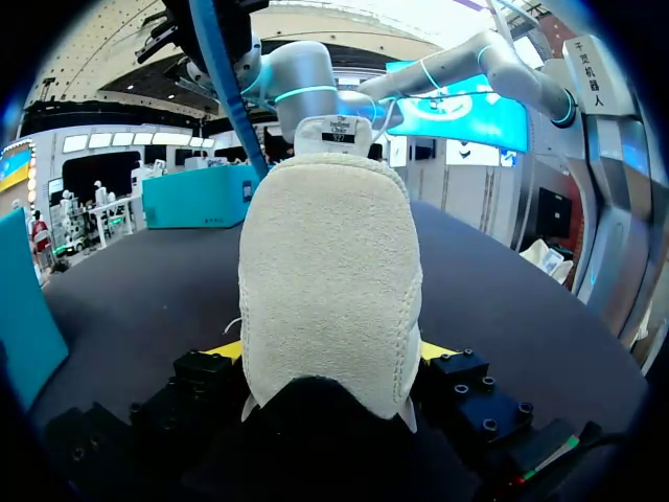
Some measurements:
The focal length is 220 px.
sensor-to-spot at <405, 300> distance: 69mm
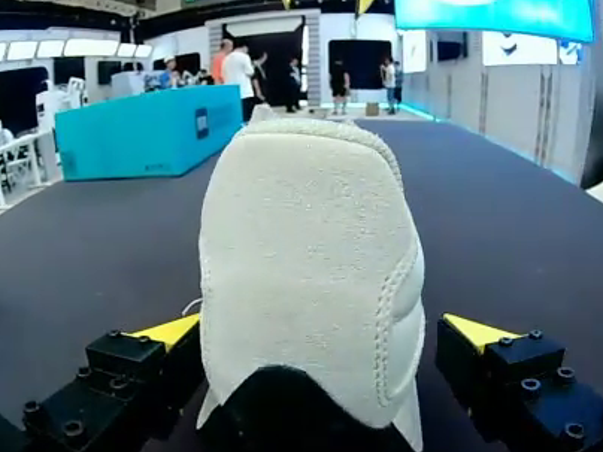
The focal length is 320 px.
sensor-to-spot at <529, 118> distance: 2985mm
